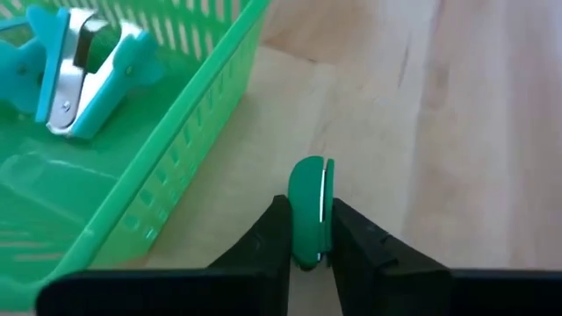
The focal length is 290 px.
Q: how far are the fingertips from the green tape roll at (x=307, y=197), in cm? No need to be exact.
1 cm
